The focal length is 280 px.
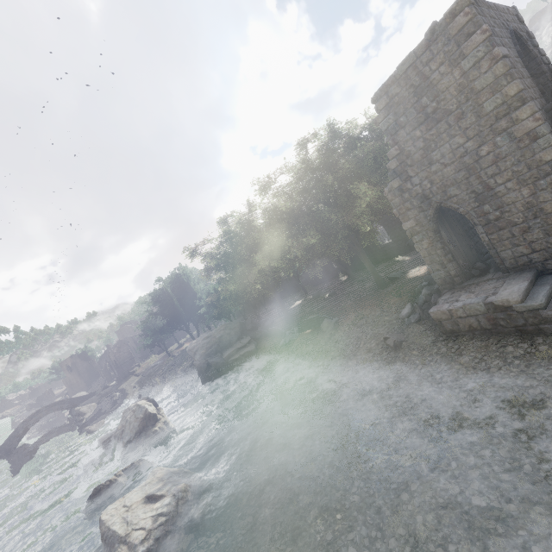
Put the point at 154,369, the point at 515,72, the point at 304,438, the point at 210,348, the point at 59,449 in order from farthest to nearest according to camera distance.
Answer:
the point at 154,369 → the point at 59,449 → the point at 210,348 → the point at 304,438 → the point at 515,72

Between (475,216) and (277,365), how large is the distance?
1575cm

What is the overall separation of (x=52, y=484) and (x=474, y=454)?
33.0m

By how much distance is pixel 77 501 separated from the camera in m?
19.3

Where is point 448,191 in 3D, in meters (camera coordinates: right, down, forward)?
(7.46, -3.66, 11.90)

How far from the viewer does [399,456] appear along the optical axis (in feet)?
29.4

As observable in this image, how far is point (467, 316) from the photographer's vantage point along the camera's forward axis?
11.3 m

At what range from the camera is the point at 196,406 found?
2462cm

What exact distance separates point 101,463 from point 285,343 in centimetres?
1860

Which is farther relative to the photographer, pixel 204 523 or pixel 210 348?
pixel 210 348

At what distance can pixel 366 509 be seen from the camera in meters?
8.09

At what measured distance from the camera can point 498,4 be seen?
10859 mm

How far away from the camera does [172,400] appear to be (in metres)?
29.6

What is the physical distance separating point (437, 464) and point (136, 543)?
10419 mm

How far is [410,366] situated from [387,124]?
10871mm

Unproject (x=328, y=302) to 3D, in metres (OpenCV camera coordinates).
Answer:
(4.84, 2.44, 25.62)

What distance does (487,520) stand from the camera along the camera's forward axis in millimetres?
6301

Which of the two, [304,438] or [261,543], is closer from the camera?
[261,543]

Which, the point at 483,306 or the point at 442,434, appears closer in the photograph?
the point at 442,434

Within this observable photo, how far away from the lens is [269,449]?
13203 mm

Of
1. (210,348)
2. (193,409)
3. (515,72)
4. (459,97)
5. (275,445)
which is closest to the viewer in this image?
(515,72)

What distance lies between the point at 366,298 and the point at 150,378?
38.2 metres

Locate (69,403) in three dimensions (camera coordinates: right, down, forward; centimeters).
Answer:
(-3857, 2375, 5153)
